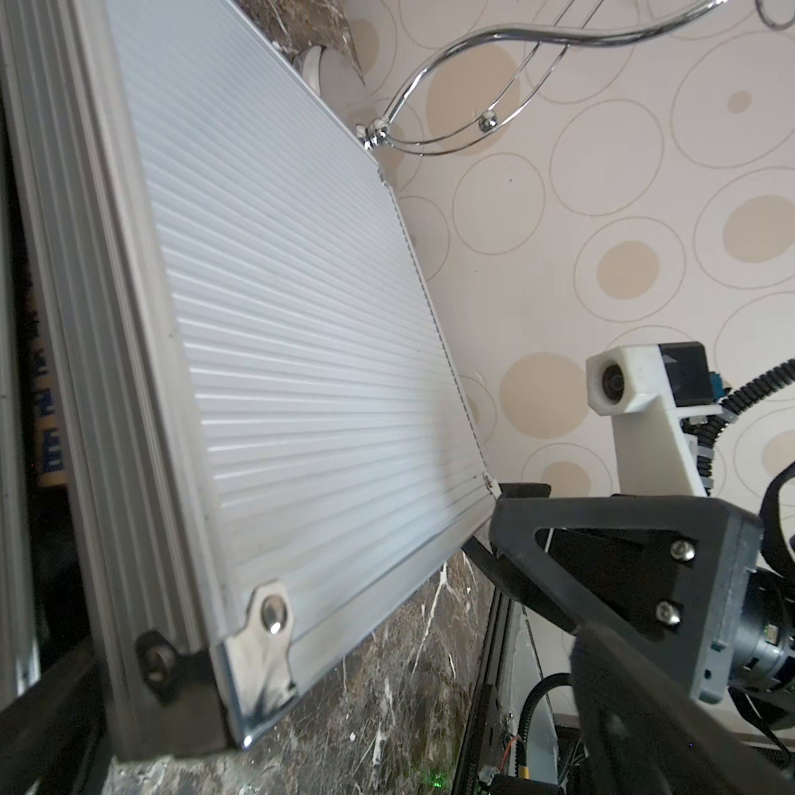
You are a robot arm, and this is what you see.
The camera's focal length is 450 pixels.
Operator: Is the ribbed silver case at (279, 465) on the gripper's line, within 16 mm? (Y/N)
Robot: N
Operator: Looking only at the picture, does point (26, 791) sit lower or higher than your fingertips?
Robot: lower
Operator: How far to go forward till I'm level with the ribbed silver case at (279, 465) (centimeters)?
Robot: 2.5 cm
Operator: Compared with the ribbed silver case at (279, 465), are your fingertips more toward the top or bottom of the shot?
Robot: bottom
